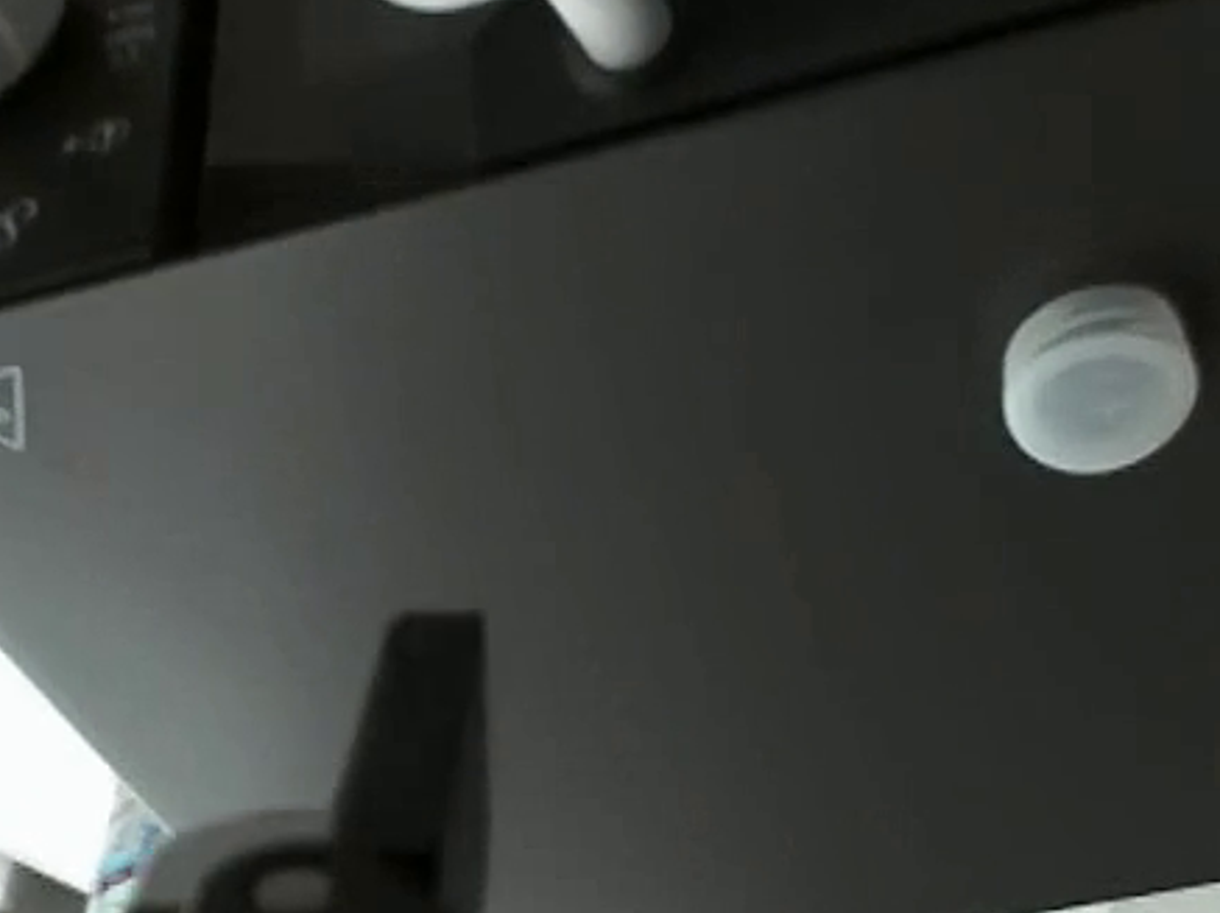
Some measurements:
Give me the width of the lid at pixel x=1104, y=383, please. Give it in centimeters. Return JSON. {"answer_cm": 2.6}
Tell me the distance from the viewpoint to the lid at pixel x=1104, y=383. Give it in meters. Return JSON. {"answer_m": 0.276}
